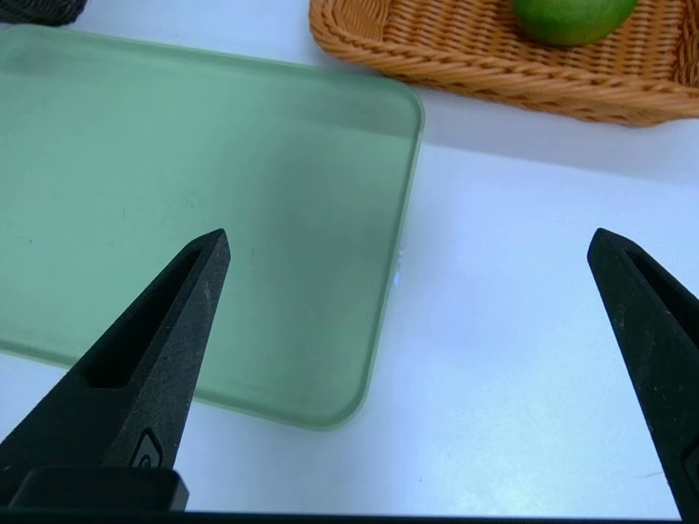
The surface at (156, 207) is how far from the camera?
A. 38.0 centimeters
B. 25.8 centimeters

A

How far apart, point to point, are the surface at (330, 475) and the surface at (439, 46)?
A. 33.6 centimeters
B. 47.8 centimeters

A

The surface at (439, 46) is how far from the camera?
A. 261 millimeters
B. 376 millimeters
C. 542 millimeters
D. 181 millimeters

B

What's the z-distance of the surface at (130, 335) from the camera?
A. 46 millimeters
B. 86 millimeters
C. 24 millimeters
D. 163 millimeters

B

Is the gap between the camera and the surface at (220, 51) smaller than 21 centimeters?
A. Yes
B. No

B

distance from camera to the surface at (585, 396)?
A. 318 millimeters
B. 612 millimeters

A

